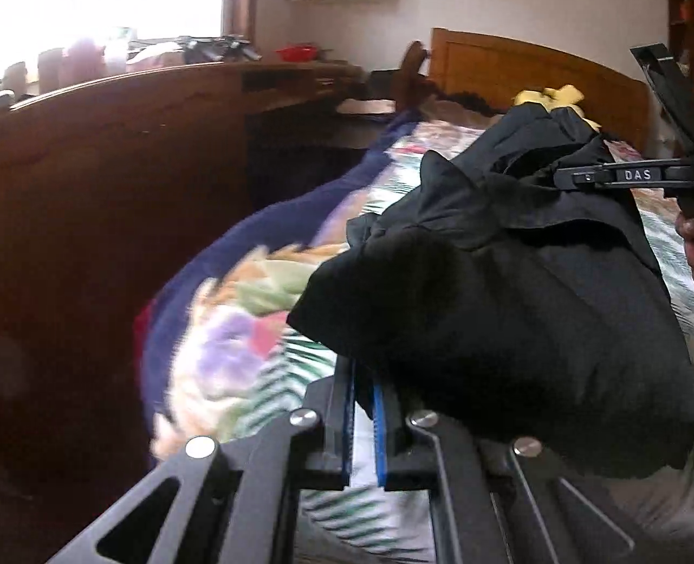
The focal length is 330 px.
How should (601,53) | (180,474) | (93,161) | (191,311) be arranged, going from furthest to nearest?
(601,53), (93,161), (191,311), (180,474)

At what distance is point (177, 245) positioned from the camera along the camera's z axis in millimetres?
795

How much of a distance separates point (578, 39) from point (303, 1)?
1.776 m

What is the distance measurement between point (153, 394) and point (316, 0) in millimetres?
2263

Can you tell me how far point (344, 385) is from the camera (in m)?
0.095

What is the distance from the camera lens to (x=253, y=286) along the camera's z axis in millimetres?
284

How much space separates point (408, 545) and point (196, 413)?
0.531ft

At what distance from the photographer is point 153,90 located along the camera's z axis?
57.8 centimetres

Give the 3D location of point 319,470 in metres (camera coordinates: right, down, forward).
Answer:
(-0.007, 0.043, 0.067)

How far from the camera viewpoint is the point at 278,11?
1463mm

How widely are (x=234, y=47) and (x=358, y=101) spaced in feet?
2.409

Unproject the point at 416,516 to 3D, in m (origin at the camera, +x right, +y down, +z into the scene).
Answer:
(0.037, 0.132, 0.150)

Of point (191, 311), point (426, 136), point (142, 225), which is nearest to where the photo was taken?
point (191, 311)

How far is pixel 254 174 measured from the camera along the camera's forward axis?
3.532ft

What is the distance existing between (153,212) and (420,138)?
79.0cm

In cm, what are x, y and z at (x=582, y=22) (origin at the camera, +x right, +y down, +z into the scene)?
(143.8, -159.1, 117.1)

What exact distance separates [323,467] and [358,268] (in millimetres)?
57

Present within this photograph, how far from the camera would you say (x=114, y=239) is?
59.4 centimetres

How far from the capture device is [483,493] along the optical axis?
0.165ft

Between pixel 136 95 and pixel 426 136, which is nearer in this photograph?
pixel 136 95

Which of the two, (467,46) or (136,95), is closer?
(136,95)

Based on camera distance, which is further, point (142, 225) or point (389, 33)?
point (389, 33)

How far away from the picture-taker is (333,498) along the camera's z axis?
0.161 meters
